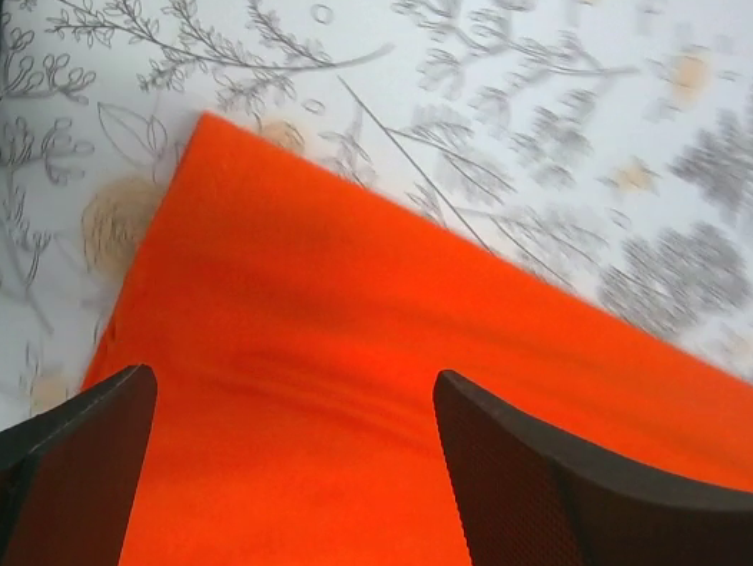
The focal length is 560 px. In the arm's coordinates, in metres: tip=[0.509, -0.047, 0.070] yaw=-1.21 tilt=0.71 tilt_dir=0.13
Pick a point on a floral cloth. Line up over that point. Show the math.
Floral cloth: pixel (566, 113)
Spot straight below the gripper: (260, 331)
Error right in the picture ≈ 0.117 m
Error up in the picture ≈ 0.081 m
Picture right, in the arm's axes = (cos(yaw), sin(yaw)) = (cos(-1.21), sin(-1.21)) = (0.353, -0.936)
Picture up, in the arm's axes = (-sin(yaw), cos(yaw)) = (0.936, 0.353)
Move = error right × picture right + error up × picture up = 0.117 × (0.353, -0.936) + 0.081 × (0.936, 0.353) = (0.117, -0.081) m
Goal = tip + move = (0.509, -0.047) + (0.117, -0.081) = (0.626, -0.128) m
Length of the move = √(0.117² + (-0.081)²) = 0.142 m
Lined up already (within 0.02 m)? 0.142 ≥ 0.02, so no
